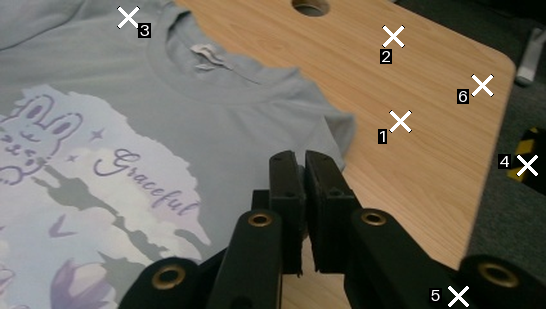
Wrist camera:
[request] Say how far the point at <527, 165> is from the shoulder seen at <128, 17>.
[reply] 144.6cm.
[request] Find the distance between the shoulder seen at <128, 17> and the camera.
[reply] 30.1cm.
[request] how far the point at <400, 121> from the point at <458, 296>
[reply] 24.9cm.
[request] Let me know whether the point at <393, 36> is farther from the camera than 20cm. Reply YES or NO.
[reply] YES.
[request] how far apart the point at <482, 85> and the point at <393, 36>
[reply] 11.4cm.
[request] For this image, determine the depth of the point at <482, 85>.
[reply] 31.3cm.
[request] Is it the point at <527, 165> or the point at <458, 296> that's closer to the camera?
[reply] The point at <458, 296>.
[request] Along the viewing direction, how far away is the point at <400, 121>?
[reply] 27.2cm.
